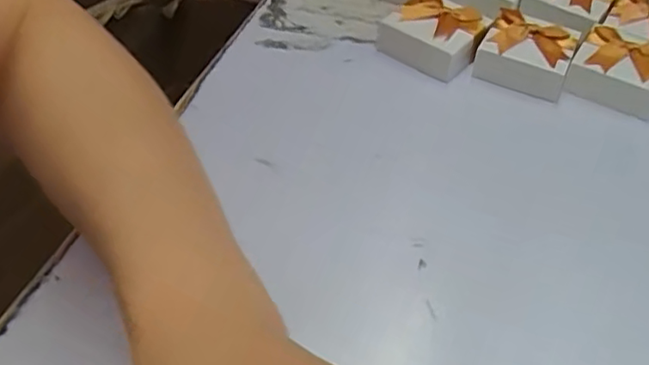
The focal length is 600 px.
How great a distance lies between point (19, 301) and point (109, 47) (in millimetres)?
144

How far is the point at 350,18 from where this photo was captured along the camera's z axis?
1.776ft

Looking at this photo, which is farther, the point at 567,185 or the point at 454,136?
the point at 454,136

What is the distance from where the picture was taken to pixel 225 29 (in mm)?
1017

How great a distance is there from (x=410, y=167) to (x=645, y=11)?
0.246 metres

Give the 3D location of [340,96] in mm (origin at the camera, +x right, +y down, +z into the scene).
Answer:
(14, -71, 503)

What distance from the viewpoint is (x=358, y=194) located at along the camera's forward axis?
511 millimetres

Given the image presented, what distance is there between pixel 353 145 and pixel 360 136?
0.41 inches

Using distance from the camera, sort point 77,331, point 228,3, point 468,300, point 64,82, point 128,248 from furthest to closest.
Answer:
1. point 228,3
2. point 468,300
3. point 77,331
4. point 64,82
5. point 128,248

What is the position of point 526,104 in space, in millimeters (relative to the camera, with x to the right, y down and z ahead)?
(157, -61, 457)

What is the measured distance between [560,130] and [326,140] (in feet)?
0.636

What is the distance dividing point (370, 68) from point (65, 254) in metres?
0.270

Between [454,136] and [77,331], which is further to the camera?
[454,136]

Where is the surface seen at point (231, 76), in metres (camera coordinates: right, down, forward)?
(-0.080, -0.092, 0.544)

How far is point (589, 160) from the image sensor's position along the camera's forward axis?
413mm

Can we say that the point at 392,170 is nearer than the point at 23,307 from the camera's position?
No

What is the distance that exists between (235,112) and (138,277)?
0.364 meters

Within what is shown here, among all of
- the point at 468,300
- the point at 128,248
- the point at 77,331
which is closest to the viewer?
the point at 128,248

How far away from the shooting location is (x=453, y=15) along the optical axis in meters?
0.498

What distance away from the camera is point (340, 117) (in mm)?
509

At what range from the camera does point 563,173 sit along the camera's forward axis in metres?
0.415

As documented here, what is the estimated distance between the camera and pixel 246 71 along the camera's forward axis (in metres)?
0.532

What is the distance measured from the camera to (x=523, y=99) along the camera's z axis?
0.464 m
